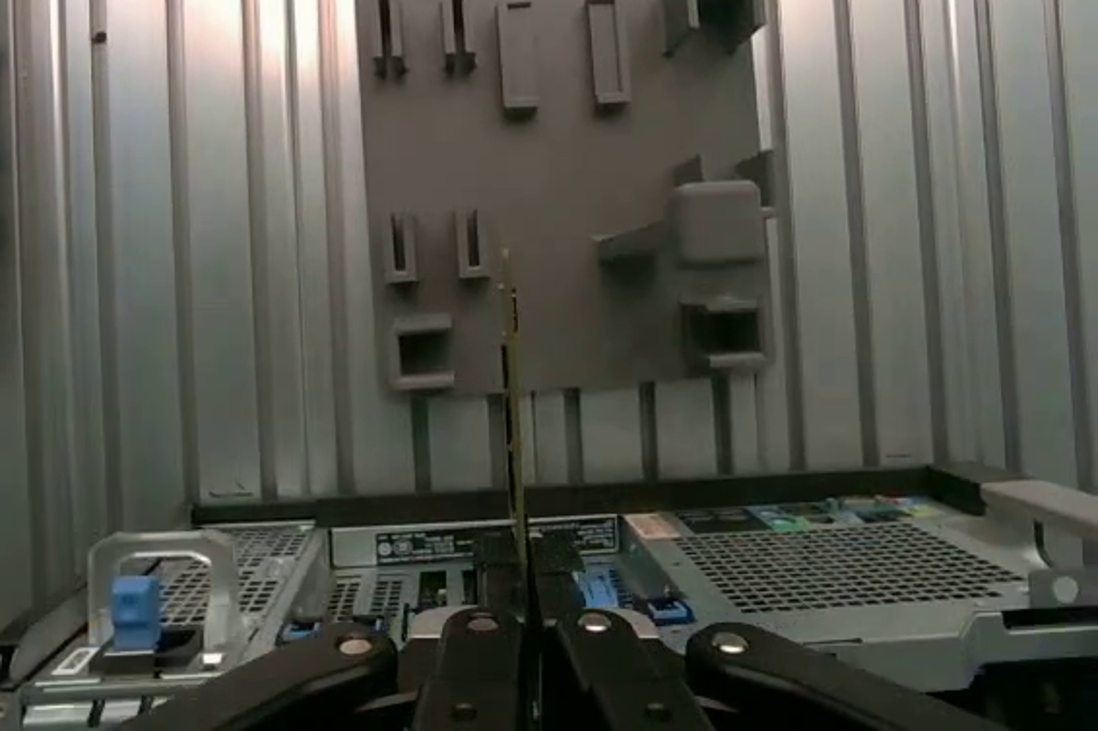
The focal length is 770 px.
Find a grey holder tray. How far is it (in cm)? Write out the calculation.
Pixel: (548, 111)
Opposite edges: (366, 189), (763, 167)
Size in the image = √((763 - 366)² + (189 - 167)²) = 398 px
True size ≈ 19.9 cm
Distance = focal length × true size / size in the image = 770 × 19.9 / 398 = 38.5 cm
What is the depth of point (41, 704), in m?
0.227
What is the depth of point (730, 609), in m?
0.264
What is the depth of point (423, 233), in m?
0.396
